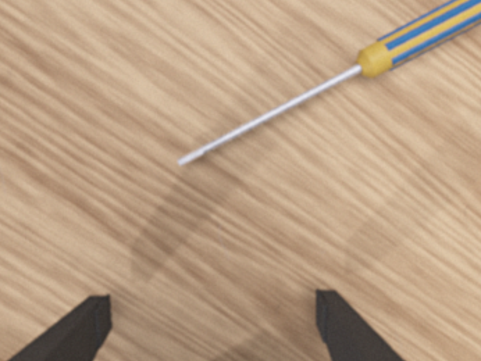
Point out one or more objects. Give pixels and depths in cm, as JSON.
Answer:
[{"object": "screwdriver", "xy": [398, 48], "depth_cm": 15.6}]

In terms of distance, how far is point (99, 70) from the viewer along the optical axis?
16.6cm

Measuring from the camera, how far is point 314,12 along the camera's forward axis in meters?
0.165

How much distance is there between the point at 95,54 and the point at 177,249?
0.082 metres

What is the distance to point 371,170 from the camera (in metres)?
0.175

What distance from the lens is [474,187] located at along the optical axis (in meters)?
0.177

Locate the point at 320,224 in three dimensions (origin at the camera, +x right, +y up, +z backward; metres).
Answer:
(0.033, -0.018, -0.178)

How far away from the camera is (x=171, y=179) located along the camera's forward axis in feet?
0.568

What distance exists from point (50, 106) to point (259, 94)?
3.17 inches

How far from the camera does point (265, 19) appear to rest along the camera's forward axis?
165mm

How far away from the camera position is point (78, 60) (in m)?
0.165

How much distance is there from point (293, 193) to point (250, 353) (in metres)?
0.071

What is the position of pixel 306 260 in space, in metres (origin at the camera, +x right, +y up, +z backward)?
(0.027, -0.033, -0.180)

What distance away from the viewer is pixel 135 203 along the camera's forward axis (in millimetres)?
174
